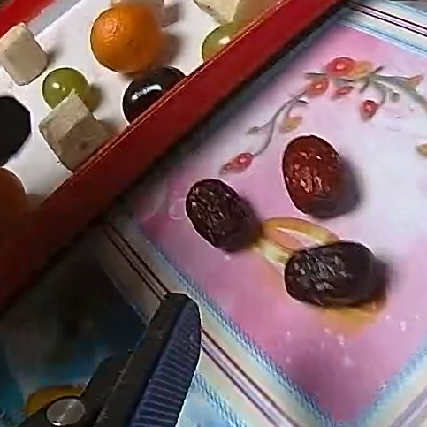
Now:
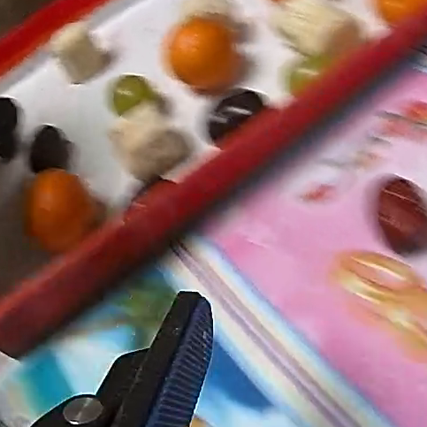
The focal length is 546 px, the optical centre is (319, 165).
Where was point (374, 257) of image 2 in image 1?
[293, 223]
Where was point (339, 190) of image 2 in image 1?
[257, 156]
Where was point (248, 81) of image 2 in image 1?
[175, 59]
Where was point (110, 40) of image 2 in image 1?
[54, 38]
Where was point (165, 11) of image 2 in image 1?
[101, 2]
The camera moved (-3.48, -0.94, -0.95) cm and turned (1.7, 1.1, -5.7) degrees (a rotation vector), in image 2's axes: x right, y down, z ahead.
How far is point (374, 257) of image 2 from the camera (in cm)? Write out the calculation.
Same point in image 1: (293, 223)
Lens distortion: small
Corrected for the turn = (293, 223) rotated by (-1.7, -1.1, 5.7) degrees = (276, 236)
Disparity in x = 276 - 374 = -98 px
Pixels from centre = 276 - 319 = -43 px
Depth = (focal length * move right - pixels from centre * move ahead) / disparity = (546 * (-3.48) - (-43) * (-0.95)) / (-98) = (-1900.08 - 40.85) / (-98) = -1940.93 / (-98) = 19.8 cm
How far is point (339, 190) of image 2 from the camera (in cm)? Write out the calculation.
Same point in image 1: (257, 156)
Lens distortion: small
Corrected for the turn = (257, 156) rotated by (-1.7, -1.1, 5.7) degrees = (247, 166)
Disparity in x = 247 - 339 = -92 px
Pixels from centre = 247 - 319 = -72 px
Depth = (focal length * move right - pixels from centre * move ahead) / disparity = (546 * (-3.48) - (-72) * (-0.95)) / (-92) = (-1900.08 - 68.4) / (-92) = -1968.48 / (-92) = 21.4 cm
